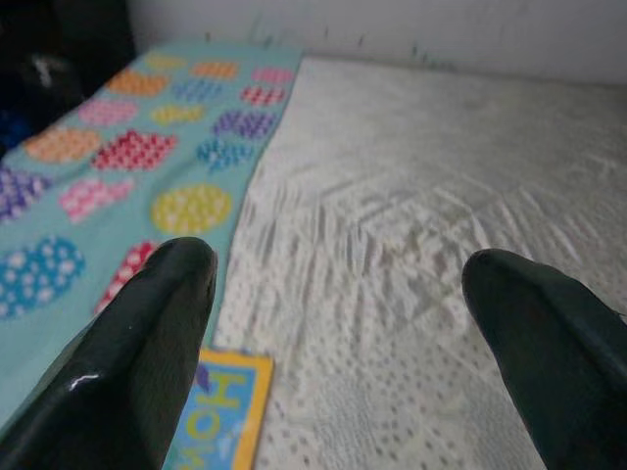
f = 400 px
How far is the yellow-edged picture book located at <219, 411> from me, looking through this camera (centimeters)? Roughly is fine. About 40 cm.
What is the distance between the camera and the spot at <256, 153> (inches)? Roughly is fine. About 32 in.
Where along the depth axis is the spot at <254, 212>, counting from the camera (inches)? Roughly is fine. About 26 in.
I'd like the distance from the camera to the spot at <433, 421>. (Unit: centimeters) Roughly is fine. About 42 cm.
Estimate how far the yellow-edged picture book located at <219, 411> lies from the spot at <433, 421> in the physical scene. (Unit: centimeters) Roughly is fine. About 22 cm.
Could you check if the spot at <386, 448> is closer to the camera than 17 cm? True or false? False.
